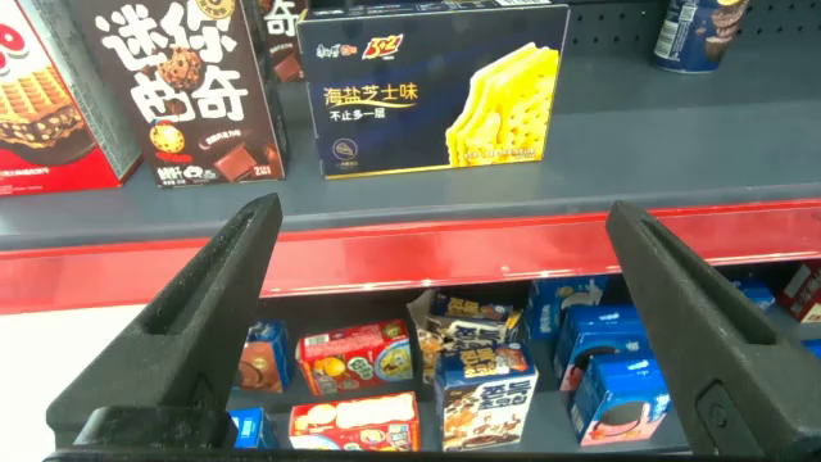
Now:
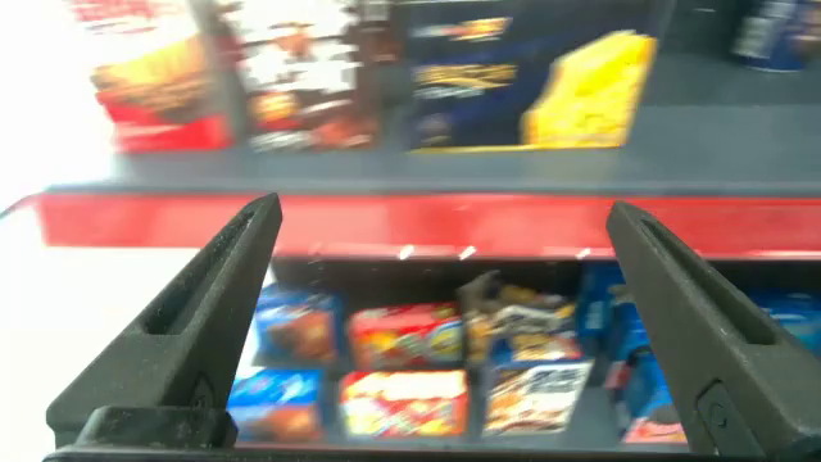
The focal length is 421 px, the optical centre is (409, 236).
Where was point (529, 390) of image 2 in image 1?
[481, 406]
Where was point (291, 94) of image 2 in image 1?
[184, 125]
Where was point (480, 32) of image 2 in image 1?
[382, 51]
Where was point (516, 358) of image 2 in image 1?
[466, 375]
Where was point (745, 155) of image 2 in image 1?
[665, 162]
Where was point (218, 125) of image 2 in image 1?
[106, 162]
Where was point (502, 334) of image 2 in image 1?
[451, 350]
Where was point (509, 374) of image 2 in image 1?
[460, 392]
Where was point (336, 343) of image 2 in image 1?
[280, 374]
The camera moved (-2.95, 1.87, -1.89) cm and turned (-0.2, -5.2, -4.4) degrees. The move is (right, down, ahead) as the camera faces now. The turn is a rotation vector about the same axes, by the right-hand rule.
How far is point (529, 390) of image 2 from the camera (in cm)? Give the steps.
Match in image 1: (481, 406)
Lens distortion: small
Without the rotation = (481, 406) rotated by (0.2, 5.2, 4.4) degrees = (507, 414)
Shift in y = 414 - 390 = 24 px
Pixels from centre = 414 - 236 = 178 px
Depth = (focal length * move down - pixels from centre * move ahead) / shift = (421 * 1.87 - 178 * (-1.89)) / 24 = (787.27 - (-336.42)) / 24 = 1123.69 / 24 = 46.8 cm
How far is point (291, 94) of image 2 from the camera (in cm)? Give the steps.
Match in image 1: (184, 125)
Lens distortion: small
Without the rotation = (184, 125) rotated by (0.2, 5.2, 4.4) degrees = (239, 113)
Shift in x = 239 - 291 = -52 px
Pixels from centre = 239 - 409 = -170 px
Depth = (focal length * move right - pixels from centre * move ahead) / shift = (421 * (-2.95) - (-170) * (-1.89)) / (-52) = (-1241.95 - 321.3) / (-52) = -1563.25 / (-52) = 30.1 cm
